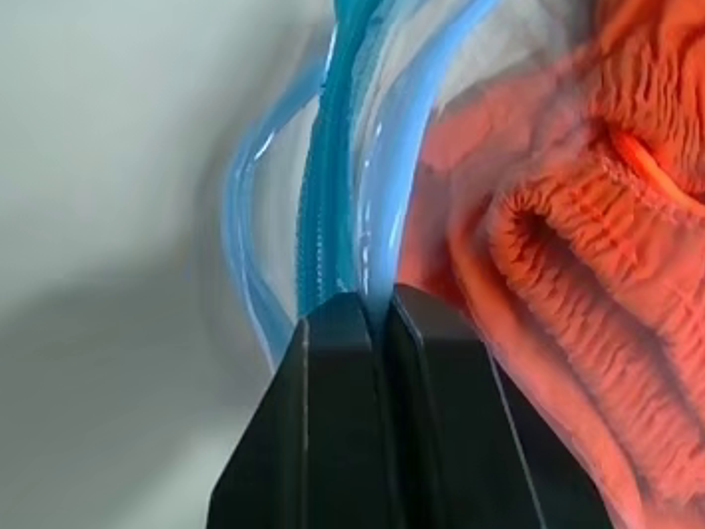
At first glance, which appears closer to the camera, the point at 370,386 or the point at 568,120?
the point at 370,386

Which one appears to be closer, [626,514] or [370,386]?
[370,386]

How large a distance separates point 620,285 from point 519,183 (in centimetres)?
2.2

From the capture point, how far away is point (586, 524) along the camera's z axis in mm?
63

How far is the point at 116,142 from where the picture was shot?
0.130m

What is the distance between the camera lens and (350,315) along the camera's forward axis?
84 millimetres

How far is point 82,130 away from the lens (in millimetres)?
127

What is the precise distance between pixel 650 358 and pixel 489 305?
0.092 ft

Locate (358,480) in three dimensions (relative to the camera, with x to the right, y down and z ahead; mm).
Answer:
(0, 17, 63)

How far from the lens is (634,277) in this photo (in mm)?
123

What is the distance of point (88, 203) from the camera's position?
128mm

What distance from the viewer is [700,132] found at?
0.140 metres

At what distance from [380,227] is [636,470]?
0.071 m

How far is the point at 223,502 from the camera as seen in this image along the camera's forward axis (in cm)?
6.3

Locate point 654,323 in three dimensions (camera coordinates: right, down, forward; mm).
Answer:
(47, 9, 126)

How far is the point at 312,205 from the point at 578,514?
51 millimetres

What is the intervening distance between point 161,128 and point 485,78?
0.182 feet

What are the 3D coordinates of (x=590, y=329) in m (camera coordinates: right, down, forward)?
(0.037, 0.010, 0.126)

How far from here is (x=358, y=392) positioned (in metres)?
0.070

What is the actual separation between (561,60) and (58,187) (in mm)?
88
